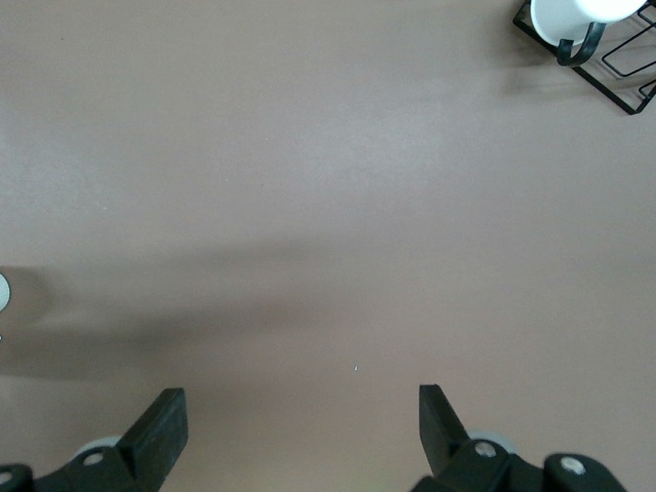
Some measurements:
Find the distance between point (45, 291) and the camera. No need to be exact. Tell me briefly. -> Approximately 23 inches.
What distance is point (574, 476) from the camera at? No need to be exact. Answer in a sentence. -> It's 4 inches away.
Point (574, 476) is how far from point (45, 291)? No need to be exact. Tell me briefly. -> ~27 inches
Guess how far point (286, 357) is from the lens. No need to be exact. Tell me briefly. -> About 24 inches from the camera.
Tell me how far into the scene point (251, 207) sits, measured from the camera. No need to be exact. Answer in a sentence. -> Its depth is about 22 inches.
